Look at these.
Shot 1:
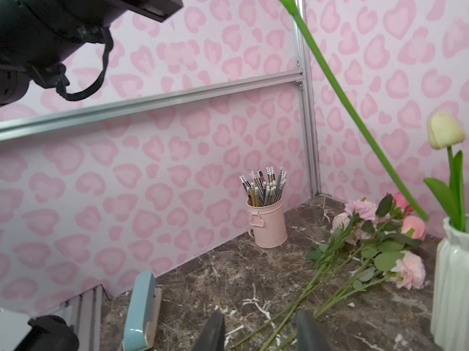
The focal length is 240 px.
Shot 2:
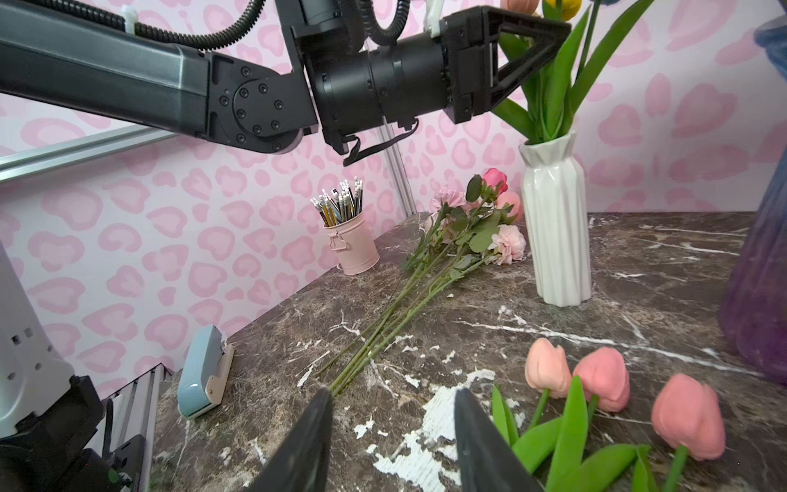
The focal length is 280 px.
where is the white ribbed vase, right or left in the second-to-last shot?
right
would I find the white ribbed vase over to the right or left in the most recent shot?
right
